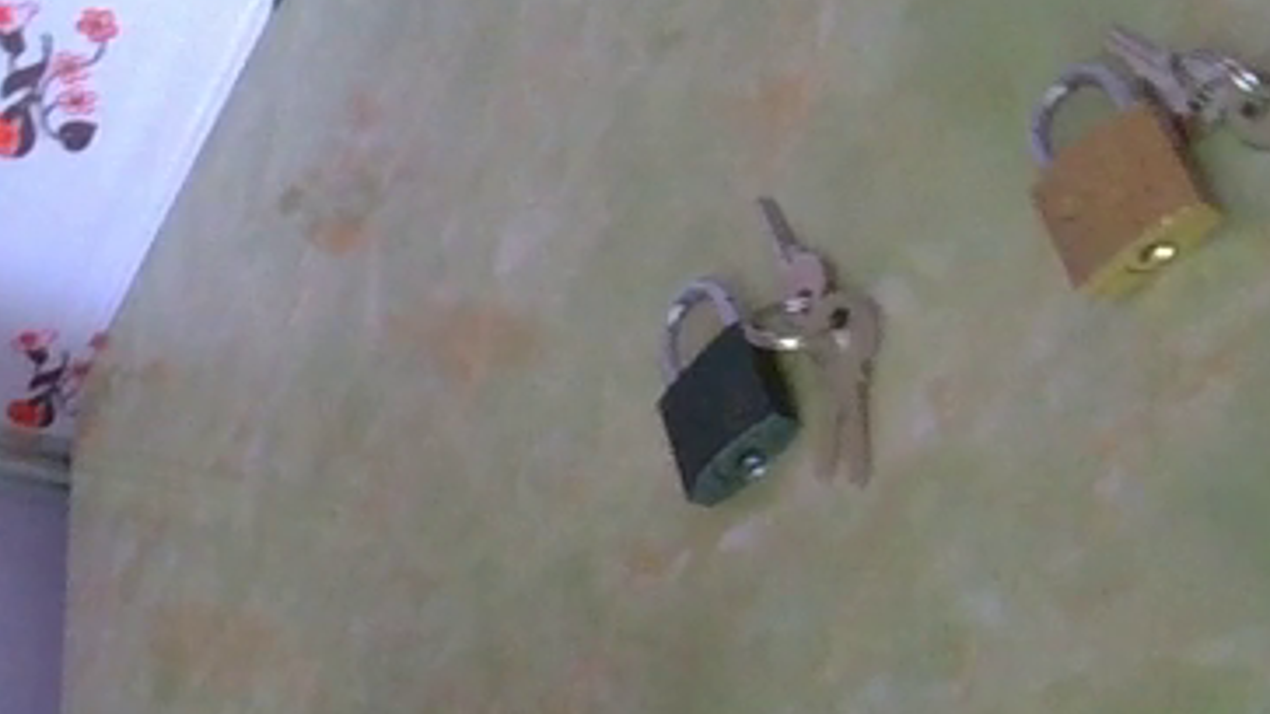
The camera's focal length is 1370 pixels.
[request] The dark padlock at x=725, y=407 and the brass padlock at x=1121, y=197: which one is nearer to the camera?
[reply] The brass padlock
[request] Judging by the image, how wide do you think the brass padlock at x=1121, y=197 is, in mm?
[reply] Approximately 26 millimeters
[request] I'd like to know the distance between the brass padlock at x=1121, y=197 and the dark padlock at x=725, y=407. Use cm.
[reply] Approximately 9.6 centimeters
